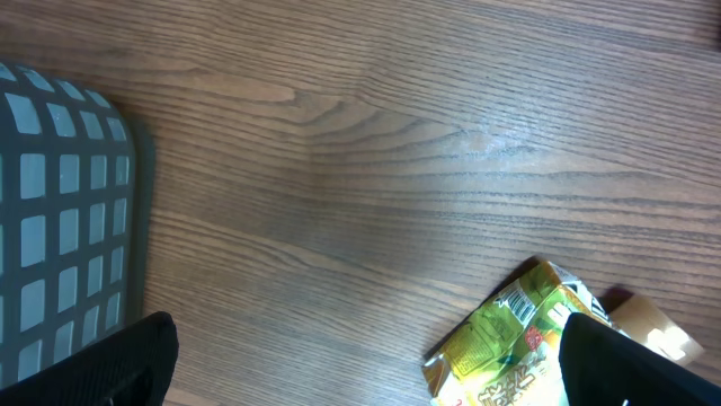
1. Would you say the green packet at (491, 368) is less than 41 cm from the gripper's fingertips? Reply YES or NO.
YES
